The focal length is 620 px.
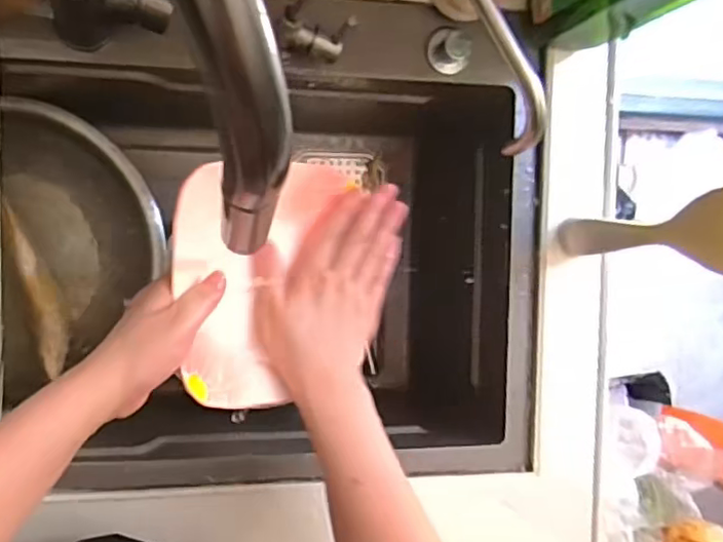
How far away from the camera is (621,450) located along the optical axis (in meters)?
0.767

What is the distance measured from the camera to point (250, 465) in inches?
22.73

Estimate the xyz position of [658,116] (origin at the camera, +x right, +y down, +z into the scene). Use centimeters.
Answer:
(72.5, -39.2, 176.6)

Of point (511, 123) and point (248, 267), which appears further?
point (511, 123)

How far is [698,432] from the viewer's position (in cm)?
74.6

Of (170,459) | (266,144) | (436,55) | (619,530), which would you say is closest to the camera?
(266,144)

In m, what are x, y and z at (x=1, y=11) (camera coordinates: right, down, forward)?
(-0.293, -0.212, 0.462)

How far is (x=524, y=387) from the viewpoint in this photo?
663 millimetres

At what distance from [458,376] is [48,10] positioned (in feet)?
1.800

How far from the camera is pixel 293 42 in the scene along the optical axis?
1.758 feet

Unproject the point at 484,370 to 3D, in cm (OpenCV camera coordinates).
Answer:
(12.1, 10.4, 69.2)

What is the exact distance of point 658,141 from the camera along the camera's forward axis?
1.659 m

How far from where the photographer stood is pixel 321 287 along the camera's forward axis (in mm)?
506

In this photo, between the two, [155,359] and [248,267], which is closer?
[155,359]

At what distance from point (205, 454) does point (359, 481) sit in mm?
190

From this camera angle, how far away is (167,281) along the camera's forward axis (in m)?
0.418

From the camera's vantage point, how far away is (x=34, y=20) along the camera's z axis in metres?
0.476

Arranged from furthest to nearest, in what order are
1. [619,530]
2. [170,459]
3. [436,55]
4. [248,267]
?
[619,530] → [436,55] → [170,459] → [248,267]

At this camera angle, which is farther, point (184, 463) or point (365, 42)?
point (365, 42)

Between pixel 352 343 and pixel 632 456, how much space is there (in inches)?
16.79

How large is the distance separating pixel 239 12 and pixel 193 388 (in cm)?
30.0

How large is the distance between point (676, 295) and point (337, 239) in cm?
151.9

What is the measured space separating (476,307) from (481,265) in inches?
1.78
